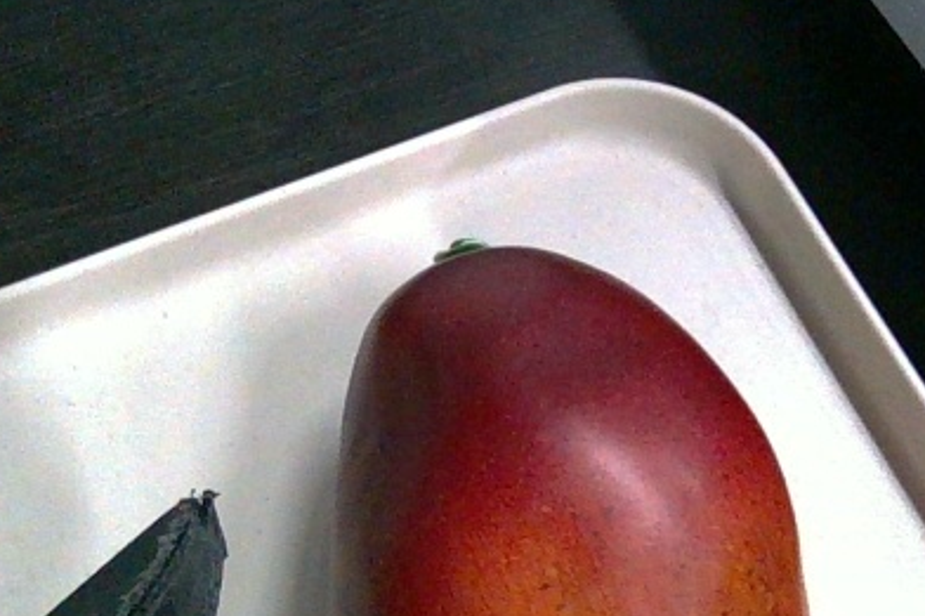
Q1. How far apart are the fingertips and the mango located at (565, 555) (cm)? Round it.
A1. 1 centimeter.

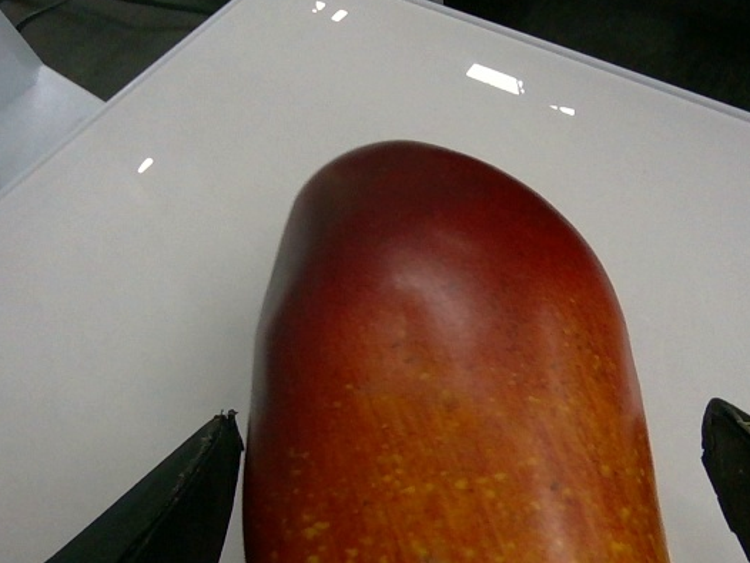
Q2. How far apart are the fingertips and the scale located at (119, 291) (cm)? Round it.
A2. 13 centimeters.

